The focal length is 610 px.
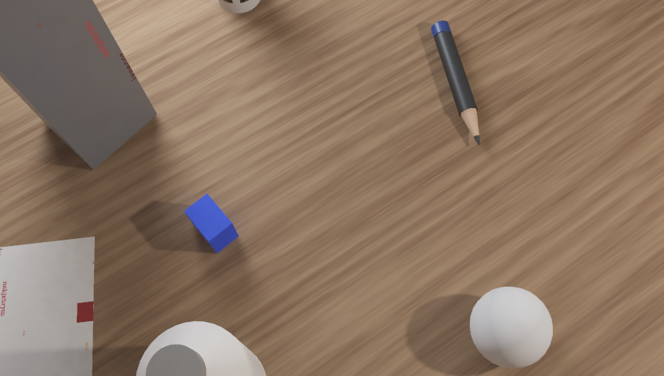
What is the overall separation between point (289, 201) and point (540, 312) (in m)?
0.221

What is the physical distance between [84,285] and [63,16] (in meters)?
0.220

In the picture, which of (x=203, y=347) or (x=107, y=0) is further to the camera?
(x=107, y=0)

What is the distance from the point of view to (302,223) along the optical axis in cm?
52.1

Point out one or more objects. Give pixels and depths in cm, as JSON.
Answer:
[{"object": "marker", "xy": [456, 76], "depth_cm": 55.4}, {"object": "ball", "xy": [510, 327], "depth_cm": 43.2}, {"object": "block", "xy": [211, 223], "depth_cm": 48.3}]

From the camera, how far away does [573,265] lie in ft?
1.666

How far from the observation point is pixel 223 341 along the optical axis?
1.215 ft

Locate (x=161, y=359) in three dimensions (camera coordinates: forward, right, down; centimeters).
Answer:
(32.9, -9.2, 9.2)

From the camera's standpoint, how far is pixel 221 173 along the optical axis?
53.8 cm

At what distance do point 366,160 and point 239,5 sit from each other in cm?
19.8

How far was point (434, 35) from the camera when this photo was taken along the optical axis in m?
0.577

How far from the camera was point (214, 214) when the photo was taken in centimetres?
48.6

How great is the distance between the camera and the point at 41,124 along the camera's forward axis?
0.555m

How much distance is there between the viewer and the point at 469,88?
55.1 cm

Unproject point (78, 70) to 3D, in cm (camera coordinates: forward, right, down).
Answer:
(44.1, -18.3, -8.5)

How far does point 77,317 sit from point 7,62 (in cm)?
21.2

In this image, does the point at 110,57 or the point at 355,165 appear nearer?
the point at 110,57

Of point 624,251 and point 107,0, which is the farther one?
point 107,0
